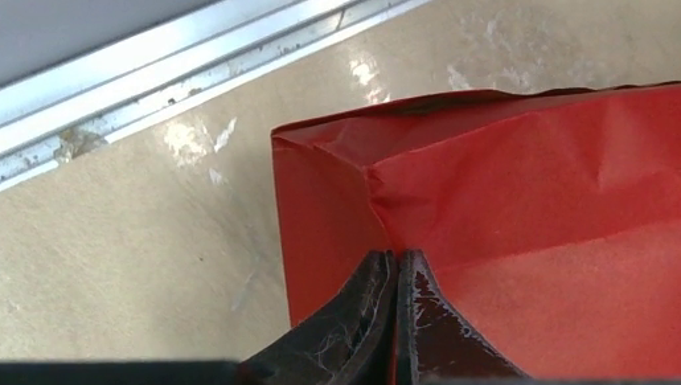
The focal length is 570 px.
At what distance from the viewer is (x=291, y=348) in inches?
3.34

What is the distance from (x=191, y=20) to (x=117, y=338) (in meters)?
0.14

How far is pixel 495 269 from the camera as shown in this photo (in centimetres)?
16.7

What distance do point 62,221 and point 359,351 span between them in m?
0.18

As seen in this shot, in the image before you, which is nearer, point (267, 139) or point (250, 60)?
point (267, 139)

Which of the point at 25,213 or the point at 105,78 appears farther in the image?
the point at 105,78

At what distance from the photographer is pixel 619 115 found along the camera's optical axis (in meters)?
0.17

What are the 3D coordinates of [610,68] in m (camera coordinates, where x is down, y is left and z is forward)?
(-0.064, -0.138, 0.272)

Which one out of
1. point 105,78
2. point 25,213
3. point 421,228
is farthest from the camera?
point 105,78

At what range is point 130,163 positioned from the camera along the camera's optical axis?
23.3 cm

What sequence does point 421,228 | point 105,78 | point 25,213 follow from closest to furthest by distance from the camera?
point 421,228 → point 25,213 → point 105,78

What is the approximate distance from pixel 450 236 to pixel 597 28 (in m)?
0.17

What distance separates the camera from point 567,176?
0.549 feet

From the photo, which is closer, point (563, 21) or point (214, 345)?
point (214, 345)

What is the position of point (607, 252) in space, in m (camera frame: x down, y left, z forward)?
(0.019, -0.084, 0.169)

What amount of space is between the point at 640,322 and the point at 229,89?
0.581 feet

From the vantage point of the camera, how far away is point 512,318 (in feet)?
0.55

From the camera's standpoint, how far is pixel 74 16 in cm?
24.7

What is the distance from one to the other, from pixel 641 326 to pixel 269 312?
0.472ft

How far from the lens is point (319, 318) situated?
0.320 feet

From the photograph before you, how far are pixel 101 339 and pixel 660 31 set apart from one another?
298 millimetres

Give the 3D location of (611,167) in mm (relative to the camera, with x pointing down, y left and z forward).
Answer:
(-8, -85, 168)

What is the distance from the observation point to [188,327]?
23.8 cm
